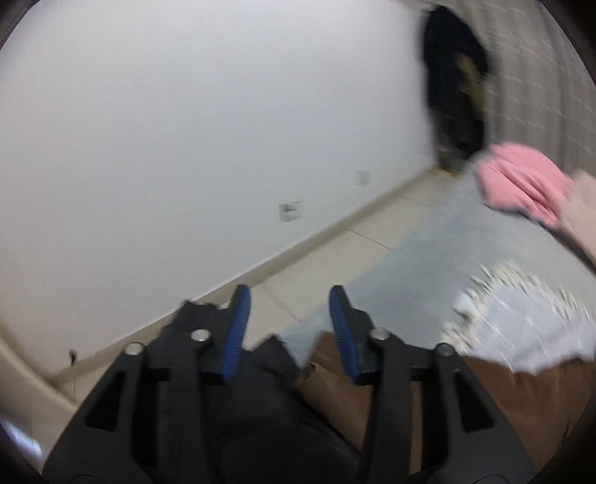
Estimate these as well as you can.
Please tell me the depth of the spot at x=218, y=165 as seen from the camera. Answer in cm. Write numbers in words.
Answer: Seventy-eight centimetres.
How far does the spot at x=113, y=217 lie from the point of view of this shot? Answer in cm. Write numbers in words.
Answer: Sixty-two centimetres.
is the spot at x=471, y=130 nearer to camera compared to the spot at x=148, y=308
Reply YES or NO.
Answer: NO.
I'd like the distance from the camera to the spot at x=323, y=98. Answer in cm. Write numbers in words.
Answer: Ninety-one centimetres.
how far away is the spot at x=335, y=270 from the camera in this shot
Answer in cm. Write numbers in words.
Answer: One hundred nine centimetres.
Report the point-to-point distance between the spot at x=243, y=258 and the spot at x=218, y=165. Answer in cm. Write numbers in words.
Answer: Forty-two centimetres.
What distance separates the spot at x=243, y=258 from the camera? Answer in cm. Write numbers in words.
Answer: One hundred centimetres.
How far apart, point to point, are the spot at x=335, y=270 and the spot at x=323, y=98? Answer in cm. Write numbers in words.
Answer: Eighty-two centimetres.
